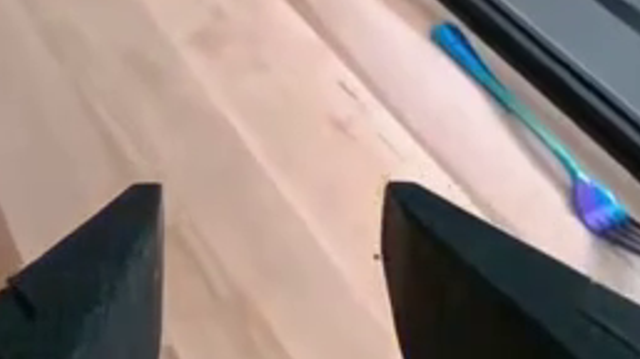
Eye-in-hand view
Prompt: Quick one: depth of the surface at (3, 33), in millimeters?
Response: 471 mm

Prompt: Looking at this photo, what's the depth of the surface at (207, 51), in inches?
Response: 19.4 in

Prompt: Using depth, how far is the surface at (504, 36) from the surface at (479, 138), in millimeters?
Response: 89 mm

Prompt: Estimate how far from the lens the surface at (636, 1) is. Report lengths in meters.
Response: 2.280 m

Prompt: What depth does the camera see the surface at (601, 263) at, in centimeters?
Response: 43.8 cm

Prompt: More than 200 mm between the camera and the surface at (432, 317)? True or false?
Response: false

